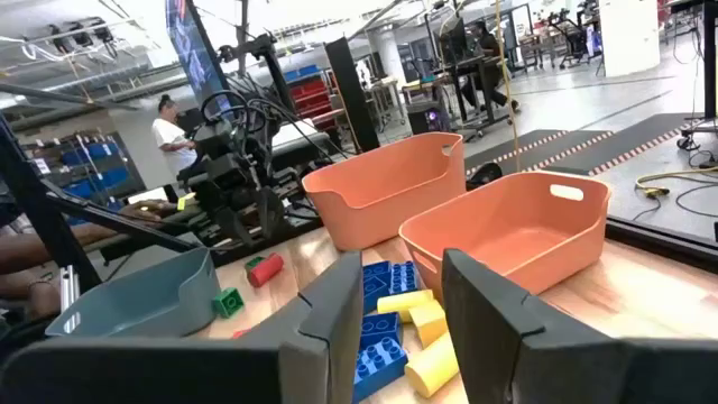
Where along the depth axis is the small orange bin at (511,229), counting from the camera, in feet? Answer: Measured from the camera, the small orange bin at (511,229) is 1.6 ft away.
For the log: distance between the spot at pixel (399,58) and the small orange bin at (511,229), in feet? Answer: The distance from the spot at pixel (399,58) to the small orange bin at (511,229) is 14.9 ft.
Distance of the spot at pixel (399,58) from the lens, in feet? Answer: Relative to the camera, the spot at pixel (399,58) sits at a depth of 15.1 ft.
